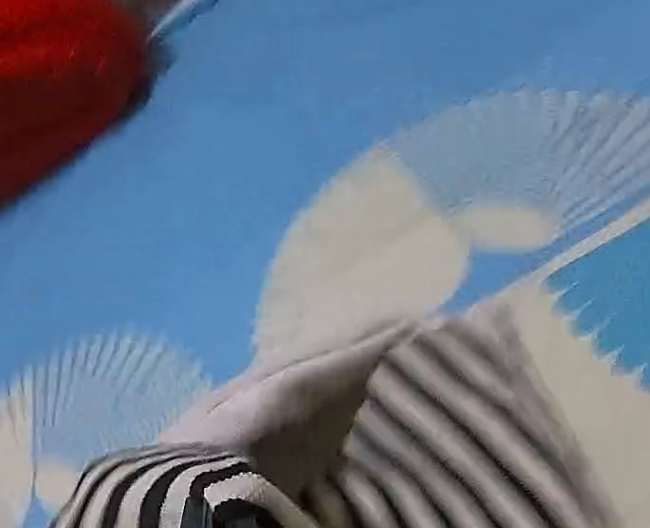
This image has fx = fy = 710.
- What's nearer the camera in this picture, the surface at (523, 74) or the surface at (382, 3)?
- the surface at (523, 74)
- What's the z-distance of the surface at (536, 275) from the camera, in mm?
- about 330 millimeters
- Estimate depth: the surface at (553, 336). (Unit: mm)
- about 305 millimeters
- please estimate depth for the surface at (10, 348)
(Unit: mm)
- about 526 millimeters
